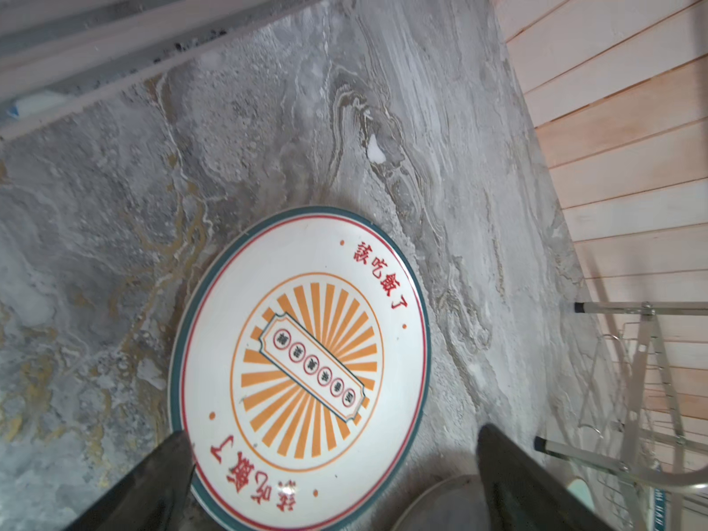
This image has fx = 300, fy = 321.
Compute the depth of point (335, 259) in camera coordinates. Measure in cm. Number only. 20.1
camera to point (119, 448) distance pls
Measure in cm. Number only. 12.4
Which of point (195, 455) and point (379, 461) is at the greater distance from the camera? point (379, 461)
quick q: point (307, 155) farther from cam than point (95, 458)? Yes.
